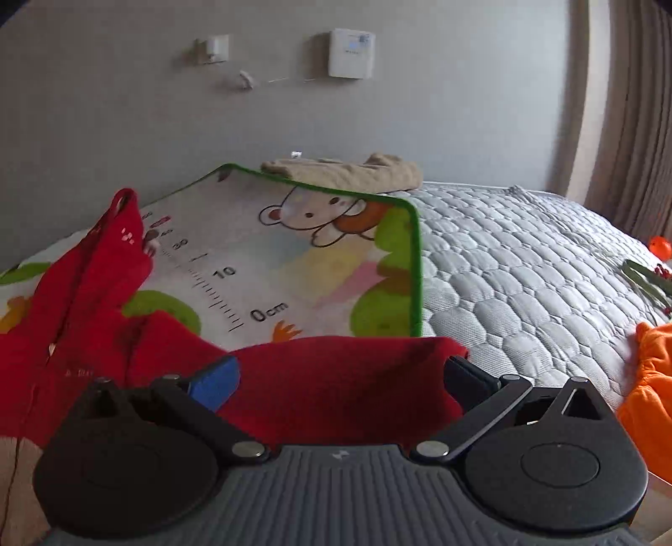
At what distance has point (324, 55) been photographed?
73.5 cm

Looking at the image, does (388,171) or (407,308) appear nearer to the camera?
(407,308)

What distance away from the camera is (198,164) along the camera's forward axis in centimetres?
81.2

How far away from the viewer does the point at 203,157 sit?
31.74 inches

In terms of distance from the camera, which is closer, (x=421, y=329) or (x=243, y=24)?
(x=421, y=329)

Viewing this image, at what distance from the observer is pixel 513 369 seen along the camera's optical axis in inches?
12.54

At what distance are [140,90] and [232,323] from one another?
2.641 ft

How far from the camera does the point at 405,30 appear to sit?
0.731 m

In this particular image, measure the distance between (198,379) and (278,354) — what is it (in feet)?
0.524

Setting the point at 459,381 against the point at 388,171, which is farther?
the point at 388,171

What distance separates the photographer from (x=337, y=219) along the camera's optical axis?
1.608 feet

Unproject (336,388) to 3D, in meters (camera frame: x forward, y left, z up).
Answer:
(0.235, 0.004, -0.081)

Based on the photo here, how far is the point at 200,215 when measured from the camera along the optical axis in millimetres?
637

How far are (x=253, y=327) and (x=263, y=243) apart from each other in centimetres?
20.2

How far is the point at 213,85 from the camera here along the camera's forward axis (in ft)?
2.301

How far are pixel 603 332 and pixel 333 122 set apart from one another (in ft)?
2.871

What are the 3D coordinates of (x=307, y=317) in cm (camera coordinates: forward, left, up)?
(34.9, 3.8, -3.8)
